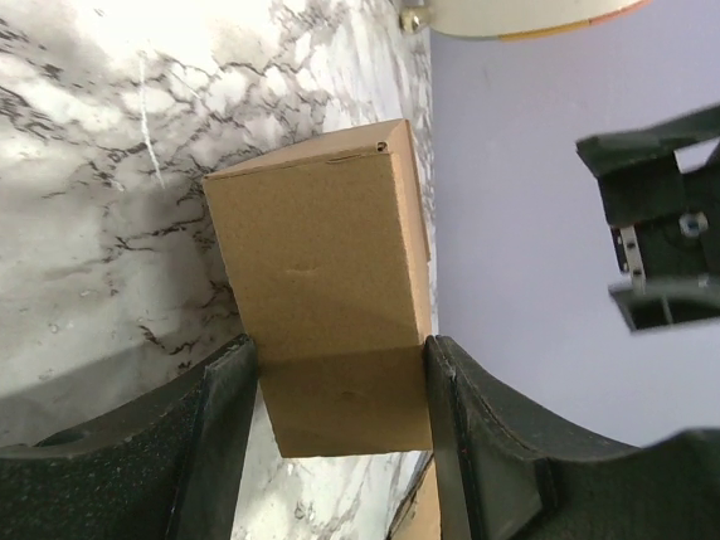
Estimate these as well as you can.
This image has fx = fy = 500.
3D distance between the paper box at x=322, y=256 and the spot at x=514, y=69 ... 65.2 cm
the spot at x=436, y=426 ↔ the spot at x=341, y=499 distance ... 21.8 cm
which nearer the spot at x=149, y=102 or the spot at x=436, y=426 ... The spot at x=436, y=426
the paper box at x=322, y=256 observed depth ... 13.0 cm
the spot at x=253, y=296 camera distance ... 13.7 cm
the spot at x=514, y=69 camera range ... 68.0 cm
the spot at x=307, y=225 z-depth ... 12.8 cm
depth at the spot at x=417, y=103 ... 58.0 cm
